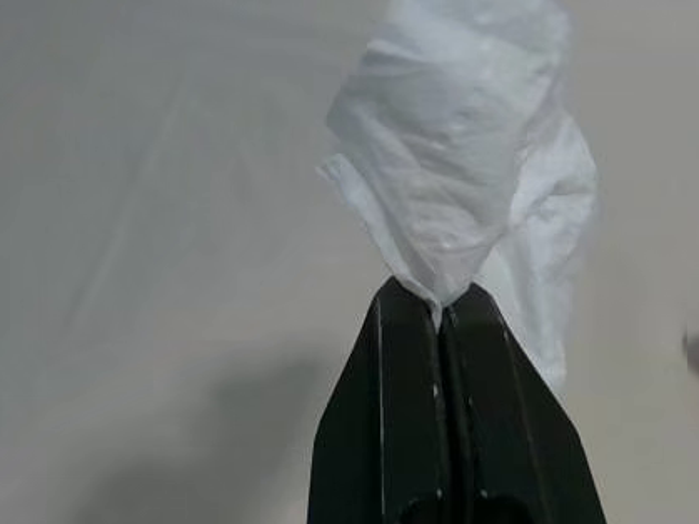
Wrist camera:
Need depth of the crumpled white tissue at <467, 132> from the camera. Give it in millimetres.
93mm
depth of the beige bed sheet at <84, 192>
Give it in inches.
19.3in
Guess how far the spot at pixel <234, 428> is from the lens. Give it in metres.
0.359m
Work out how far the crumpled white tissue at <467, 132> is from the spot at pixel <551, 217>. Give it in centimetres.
3.5cm
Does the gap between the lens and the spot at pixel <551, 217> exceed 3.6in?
Yes
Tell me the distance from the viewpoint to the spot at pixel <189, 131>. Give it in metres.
0.519m
